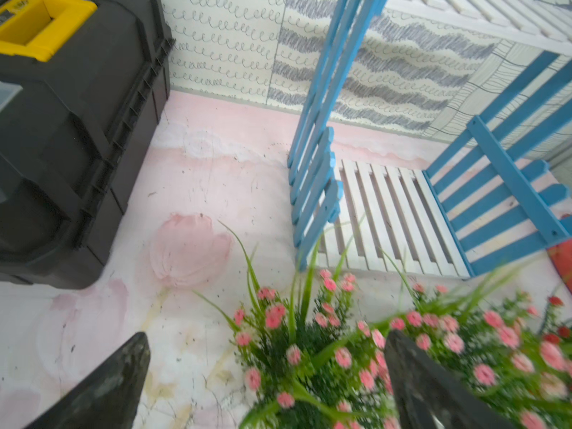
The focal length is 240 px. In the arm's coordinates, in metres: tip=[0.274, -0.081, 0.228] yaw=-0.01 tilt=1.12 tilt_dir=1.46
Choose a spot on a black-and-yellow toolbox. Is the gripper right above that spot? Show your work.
Black-and-yellow toolbox: at (49, 75)
Going straight down, the gripper lands at: (229, 380)
Gap right in the image ≈ -0.183 m
Gap up in the image ≈ 0.190 m
Image right, in the arm's axes = (cos(yaw), sin(yaw)) = (cos(-0.01), sin(-0.01)) = (1.000, -0.010)
Image up, in the arm's axes = (-sin(yaw), cos(yaw)) = (0.010, 1.000)
Move = gap right × image right + gap up × image up = -0.183 × (1.000, -0.010) + 0.190 × (0.010, 1.000) = (-0.181, 0.192) m
Target = tip + move = (0.274, -0.081) + (-0.181, 0.192) = (0.093, 0.111) m
Length of the move = √((-0.181)² + 0.192²) = 0.264 m
Lined up (within 0.02 m)? 0.264 ≥ 0.02, so no
